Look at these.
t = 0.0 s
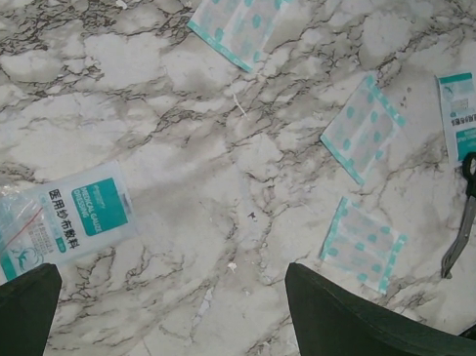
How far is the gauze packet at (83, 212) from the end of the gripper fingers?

149 millimeters.

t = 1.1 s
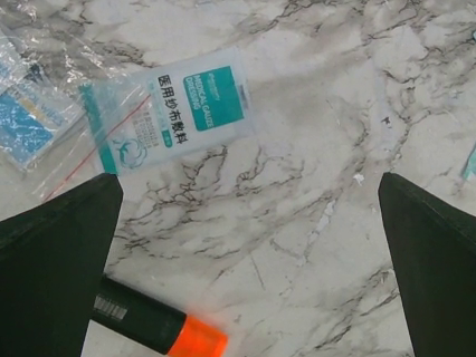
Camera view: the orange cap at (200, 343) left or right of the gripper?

Left.

